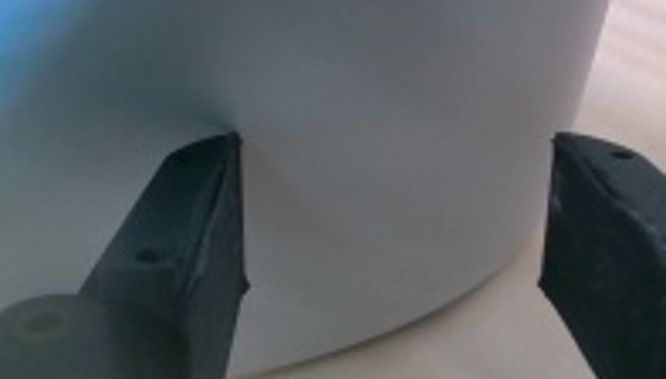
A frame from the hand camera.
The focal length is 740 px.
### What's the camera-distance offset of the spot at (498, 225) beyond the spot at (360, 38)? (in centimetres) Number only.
7.8

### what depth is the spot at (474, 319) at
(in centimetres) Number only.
18.3

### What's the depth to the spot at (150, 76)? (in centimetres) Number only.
9.2

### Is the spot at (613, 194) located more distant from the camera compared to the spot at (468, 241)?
no

